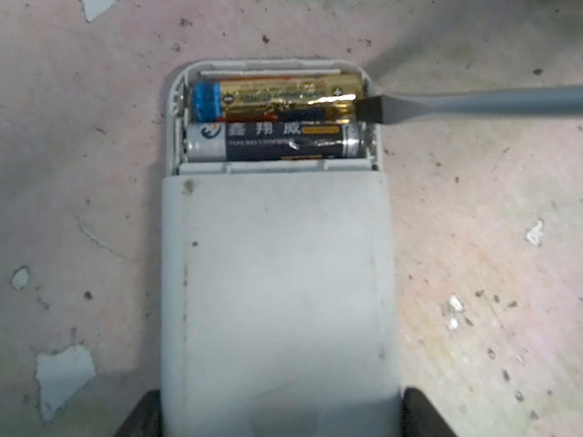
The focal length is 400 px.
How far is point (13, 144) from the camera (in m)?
0.107
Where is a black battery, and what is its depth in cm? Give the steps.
Pixel: (254, 140)
Opposite edges: (185, 141), (359, 140)
Apparent size = sqrt((359 - 185)^2 + (141 - 140)^2) = 174 px
True size ≈ 4.3 cm
Depth = focal length * true size / apparent size = 400 * 4.3 / 174 = 9.9 cm
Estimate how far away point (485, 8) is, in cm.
12.2
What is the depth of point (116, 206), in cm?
10.6
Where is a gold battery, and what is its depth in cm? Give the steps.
Pixel: (305, 96)
Opposite edges: (191, 98), (359, 97)
Apparent size = sqrt((359 - 191)^2 + (98 - 97)^2) = 168 px
True size ≈ 4.2 cm
Depth = focal length * true size / apparent size = 400 * 4.2 / 168 = 10.0 cm
